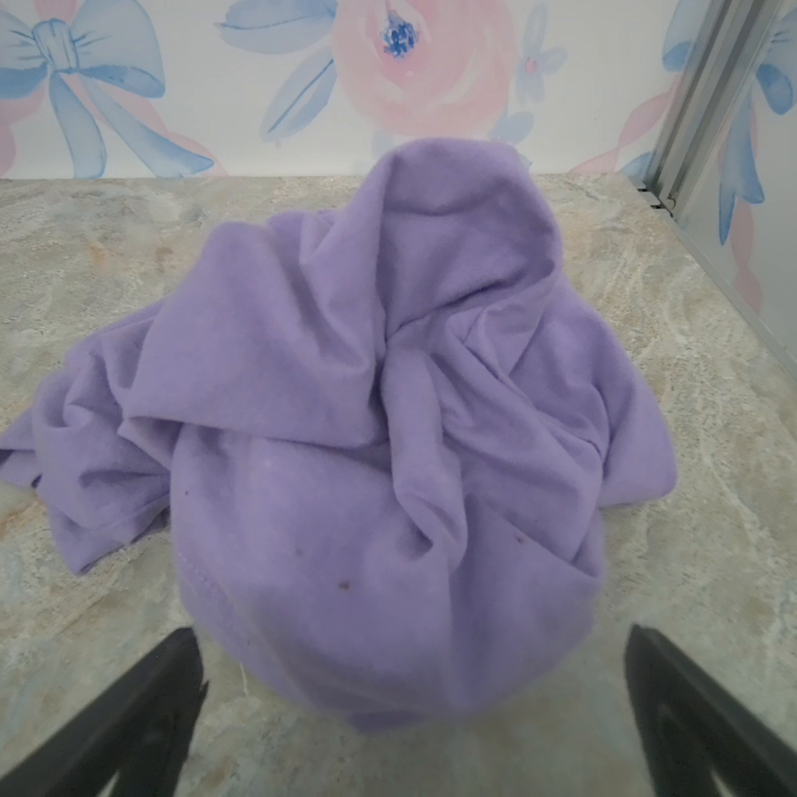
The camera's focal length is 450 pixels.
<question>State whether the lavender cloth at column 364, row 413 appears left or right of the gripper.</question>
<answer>left</answer>
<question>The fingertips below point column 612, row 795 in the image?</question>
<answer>no</answer>
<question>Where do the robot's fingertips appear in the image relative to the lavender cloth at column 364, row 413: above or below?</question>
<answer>below</answer>
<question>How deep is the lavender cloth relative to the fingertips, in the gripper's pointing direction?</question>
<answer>5.8 centimeters</answer>
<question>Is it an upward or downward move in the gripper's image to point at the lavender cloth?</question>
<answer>up</answer>
